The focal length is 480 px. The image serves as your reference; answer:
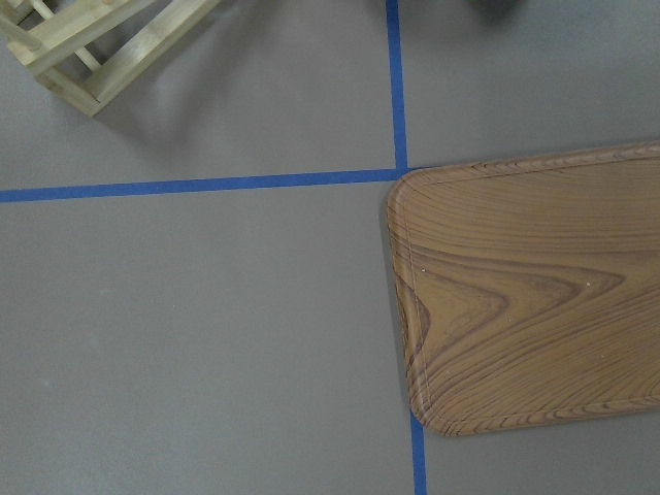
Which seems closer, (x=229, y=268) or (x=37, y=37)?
(x=37, y=37)

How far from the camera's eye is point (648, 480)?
0.393 m

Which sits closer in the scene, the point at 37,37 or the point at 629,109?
the point at 37,37

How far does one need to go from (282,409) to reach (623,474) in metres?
0.286

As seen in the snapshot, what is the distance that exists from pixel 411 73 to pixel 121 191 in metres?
0.261

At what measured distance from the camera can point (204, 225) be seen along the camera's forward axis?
0.398 metres

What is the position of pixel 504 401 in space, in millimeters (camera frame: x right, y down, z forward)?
(139, 121, 383)

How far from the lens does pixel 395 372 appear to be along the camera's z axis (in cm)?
39.5

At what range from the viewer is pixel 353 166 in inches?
15.70

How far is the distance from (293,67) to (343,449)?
31.9 cm

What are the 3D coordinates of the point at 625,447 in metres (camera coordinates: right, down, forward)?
(0.243, 0.162, 0.393)

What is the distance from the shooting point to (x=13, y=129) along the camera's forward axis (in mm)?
398

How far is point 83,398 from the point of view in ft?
1.293

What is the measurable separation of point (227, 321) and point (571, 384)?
0.283m

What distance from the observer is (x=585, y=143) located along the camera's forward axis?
399 millimetres

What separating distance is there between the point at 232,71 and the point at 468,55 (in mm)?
198

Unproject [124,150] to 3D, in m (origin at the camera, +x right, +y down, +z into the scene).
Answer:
(-0.171, -0.083, 0.398)

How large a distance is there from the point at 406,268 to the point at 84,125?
292mm

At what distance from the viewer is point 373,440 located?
1.291 ft

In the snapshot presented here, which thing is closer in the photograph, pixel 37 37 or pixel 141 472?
pixel 37 37

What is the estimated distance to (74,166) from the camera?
1.306 feet
